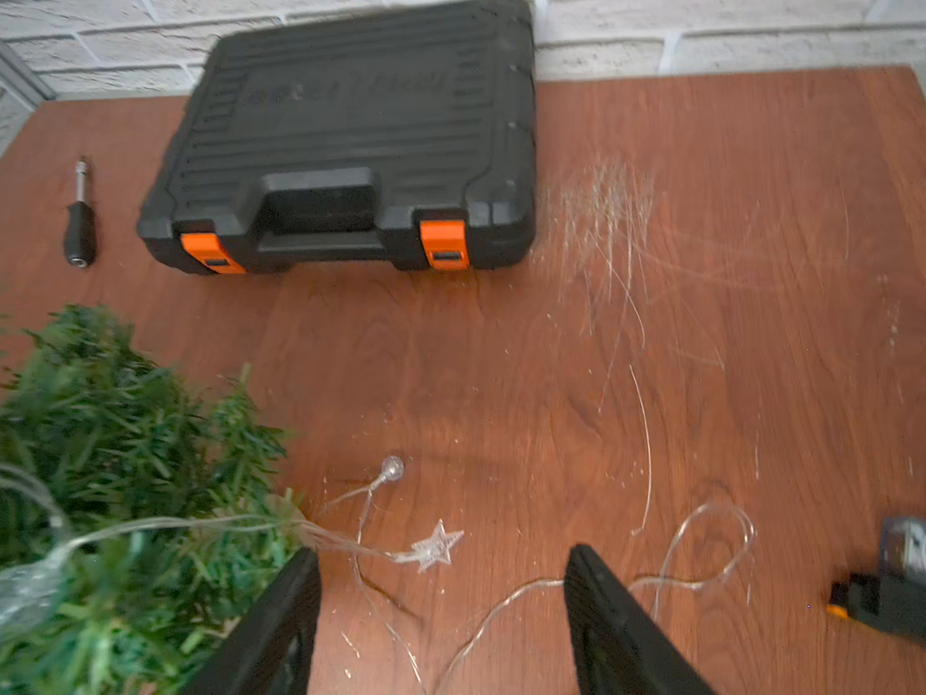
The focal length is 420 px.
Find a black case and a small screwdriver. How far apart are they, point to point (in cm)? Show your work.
Black case: pixel (356, 127), depth ≈ 38.0 cm
Small screwdriver: pixel (81, 227), depth ≈ 48.7 cm
Gap in the image plane ≈ 35.2 cm
Depth gap = 48.7 - 38.0 = 10.7 cm
Distance = √(gap in the image plane² + depth gap²) = √(35.2² + 10.7²) = 36.8 cm
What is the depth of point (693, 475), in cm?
29.3
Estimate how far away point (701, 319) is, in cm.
33.4
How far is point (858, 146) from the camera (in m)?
0.375
